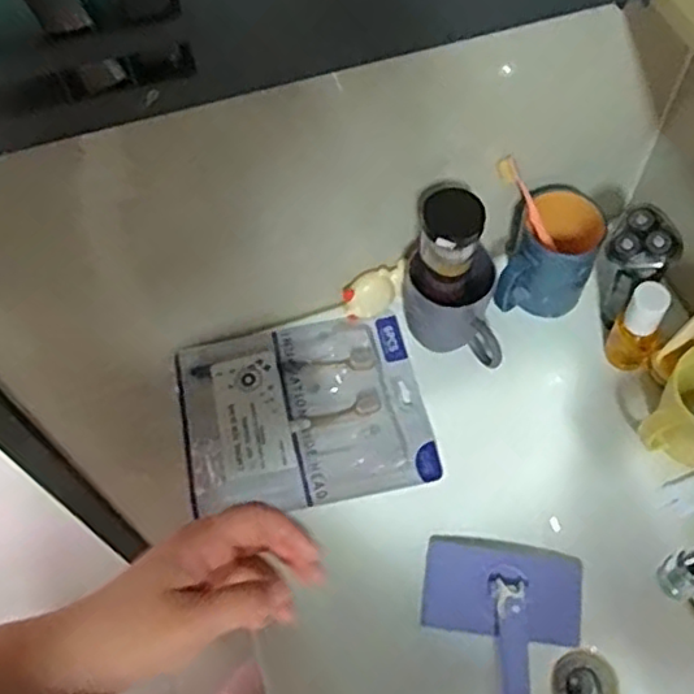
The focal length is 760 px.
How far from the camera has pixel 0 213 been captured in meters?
0.592

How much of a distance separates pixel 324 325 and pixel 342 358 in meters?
0.041

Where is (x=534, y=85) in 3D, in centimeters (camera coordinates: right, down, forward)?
(16.9, -23.7, 65.9)

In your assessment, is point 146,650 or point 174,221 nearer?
point 146,650

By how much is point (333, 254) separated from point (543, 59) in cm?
26.7

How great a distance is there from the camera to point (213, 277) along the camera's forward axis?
731 mm

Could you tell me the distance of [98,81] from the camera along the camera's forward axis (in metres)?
0.375

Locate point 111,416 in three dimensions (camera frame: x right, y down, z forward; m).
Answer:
(-0.222, 0.063, 0.753)

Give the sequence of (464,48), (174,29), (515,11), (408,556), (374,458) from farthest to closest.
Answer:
(408,556) → (374,458) → (464,48) → (515,11) → (174,29)

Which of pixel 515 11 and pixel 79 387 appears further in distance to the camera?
pixel 79 387

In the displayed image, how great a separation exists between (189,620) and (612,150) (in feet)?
1.912

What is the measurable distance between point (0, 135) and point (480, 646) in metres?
0.605

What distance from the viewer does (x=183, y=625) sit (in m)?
0.397

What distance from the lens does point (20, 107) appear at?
375 mm

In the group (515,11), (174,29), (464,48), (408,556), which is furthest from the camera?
(408,556)

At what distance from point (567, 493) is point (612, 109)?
38.9 centimetres

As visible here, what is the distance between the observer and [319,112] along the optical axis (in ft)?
2.139

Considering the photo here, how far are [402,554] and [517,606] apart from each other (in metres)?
0.125

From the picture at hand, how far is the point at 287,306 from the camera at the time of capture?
2.504 feet

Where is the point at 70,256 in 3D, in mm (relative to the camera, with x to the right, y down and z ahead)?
(-229, -78, 654)

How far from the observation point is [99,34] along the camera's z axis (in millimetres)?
356

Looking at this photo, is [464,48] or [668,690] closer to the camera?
[464,48]

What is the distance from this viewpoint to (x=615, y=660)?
29.49 inches
